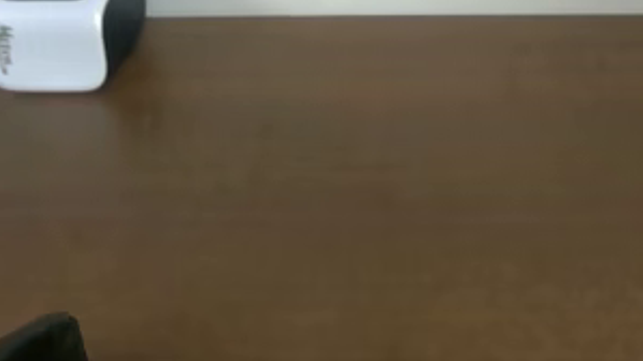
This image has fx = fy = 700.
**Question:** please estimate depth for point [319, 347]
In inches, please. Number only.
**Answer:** 12.6

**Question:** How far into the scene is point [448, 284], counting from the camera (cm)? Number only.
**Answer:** 34.1

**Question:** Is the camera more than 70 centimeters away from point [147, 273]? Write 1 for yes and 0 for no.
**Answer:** 0

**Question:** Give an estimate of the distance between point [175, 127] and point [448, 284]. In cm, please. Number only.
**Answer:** 22.8

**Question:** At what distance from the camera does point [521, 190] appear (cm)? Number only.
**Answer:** 39.4

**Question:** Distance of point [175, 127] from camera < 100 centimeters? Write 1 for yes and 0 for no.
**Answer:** 1

